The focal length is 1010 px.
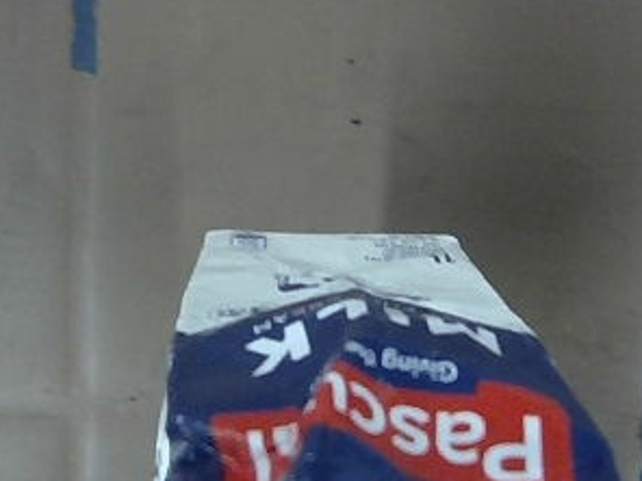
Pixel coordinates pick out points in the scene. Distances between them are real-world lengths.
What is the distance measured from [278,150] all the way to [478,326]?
0.235 m

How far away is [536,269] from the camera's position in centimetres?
40.9

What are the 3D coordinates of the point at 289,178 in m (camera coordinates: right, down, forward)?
(-0.013, -0.025, 0.401)

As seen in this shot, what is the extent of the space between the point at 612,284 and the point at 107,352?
0.206 m

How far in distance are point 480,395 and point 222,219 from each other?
0.854 feet

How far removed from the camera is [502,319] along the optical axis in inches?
7.23

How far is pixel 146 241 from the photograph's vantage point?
400 millimetres

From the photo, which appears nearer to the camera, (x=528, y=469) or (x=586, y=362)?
(x=528, y=469)

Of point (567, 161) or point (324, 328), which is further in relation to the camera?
point (567, 161)

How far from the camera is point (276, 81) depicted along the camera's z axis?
39.8 centimetres

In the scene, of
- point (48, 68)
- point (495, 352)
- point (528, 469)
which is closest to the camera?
point (528, 469)

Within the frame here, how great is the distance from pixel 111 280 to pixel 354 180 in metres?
0.105

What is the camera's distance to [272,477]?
0.132m

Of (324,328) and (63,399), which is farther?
(63,399)

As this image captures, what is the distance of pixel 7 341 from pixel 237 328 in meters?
0.243

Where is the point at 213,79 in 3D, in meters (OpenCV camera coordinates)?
(-0.042, -0.064, 0.396)

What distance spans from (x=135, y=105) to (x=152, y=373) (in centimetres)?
10.8

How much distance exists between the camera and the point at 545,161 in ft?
1.330

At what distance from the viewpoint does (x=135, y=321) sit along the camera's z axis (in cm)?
40.2

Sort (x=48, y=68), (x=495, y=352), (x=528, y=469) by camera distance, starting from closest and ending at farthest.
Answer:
(x=528, y=469) < (x=495, y=352) < (x=48, y=68)

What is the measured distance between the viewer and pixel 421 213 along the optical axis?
1.325ft

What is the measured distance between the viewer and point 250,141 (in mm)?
399

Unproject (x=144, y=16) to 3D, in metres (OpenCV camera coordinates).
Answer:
(-0.069, -0.088, 0.393)
